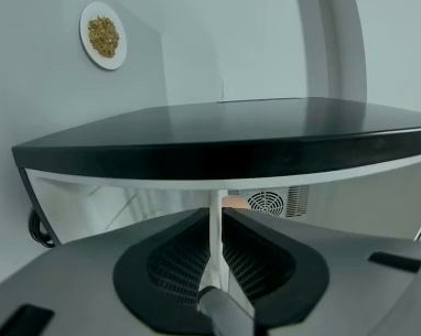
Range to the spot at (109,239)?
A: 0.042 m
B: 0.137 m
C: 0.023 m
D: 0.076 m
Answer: D: 0.076 m
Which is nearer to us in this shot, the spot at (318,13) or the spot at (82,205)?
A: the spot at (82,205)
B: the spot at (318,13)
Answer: A: the spot at (82,205)
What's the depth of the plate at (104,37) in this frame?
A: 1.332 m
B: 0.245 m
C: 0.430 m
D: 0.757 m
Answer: B: 0.245 m
